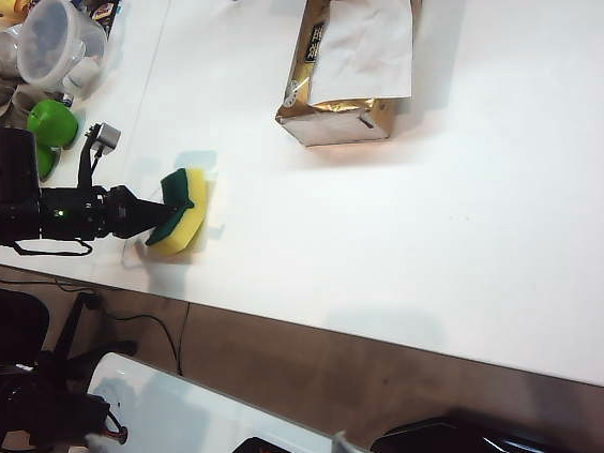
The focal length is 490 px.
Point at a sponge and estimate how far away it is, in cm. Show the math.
Position in the image: (183, 187)
Endpoints: (169, 253), (190, 168)
Apparent span = sqrt((190 - 169)^2 + (253 - 168)^2) = 88 px
Physical span ≈ 10.6 cm
Distance = focal length * physical span / apparent span = 490 * 10.6 / 88 = 59.0 cm
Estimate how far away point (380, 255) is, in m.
0.408
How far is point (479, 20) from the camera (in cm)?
40.6
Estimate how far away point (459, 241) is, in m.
0.368
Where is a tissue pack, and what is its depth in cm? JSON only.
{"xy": [343, 120], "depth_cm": 42.1}
